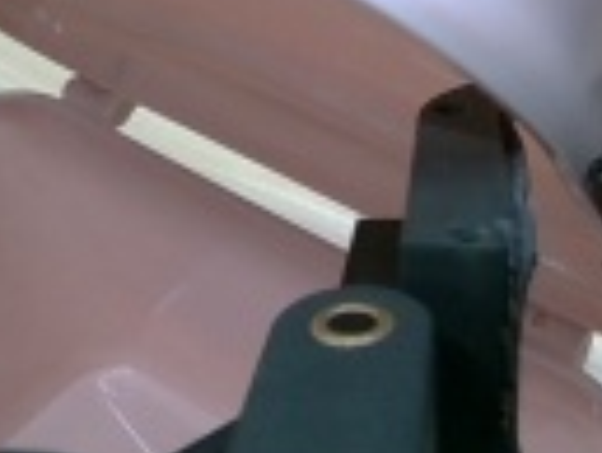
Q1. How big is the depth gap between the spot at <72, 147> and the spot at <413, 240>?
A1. 8.9 inches

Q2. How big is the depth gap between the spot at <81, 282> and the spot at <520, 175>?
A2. 10.2 inches

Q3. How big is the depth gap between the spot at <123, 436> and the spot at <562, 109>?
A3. 10.9 inches

